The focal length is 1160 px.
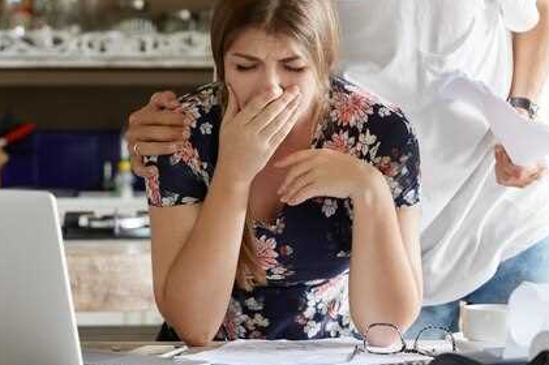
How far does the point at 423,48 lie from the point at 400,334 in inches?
20.5

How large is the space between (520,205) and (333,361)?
675mm

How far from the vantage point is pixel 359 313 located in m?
1.66

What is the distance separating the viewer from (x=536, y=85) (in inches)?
77.7

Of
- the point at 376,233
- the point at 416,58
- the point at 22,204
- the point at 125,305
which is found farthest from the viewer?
the point at 125,305

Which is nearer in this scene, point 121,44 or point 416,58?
point 416,58

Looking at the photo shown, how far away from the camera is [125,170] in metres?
4.43

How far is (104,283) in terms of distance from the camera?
303 cm

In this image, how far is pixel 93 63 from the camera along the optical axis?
4.51 meters

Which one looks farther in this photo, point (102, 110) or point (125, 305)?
point (102, 110)

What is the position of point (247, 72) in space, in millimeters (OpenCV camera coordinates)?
(-39, -155, 1626)

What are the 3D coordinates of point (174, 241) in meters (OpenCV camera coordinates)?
(-0.14, 0.09, 1.67)

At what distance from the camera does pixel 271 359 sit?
1404mm

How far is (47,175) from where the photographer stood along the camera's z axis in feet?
15.3

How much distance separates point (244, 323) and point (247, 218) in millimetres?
166

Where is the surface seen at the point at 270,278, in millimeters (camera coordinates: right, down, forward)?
(-6, 144, 1744)

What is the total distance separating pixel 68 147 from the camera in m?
4.68

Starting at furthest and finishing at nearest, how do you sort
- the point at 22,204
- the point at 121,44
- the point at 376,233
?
the point at 121,44
the point at 376,233
the point at 22,204

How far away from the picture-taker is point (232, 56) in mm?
1627

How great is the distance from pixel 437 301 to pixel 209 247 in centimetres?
52

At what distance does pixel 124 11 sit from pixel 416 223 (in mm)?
3144

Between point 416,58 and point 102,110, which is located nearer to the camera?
point 416,58

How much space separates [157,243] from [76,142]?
3.08 m
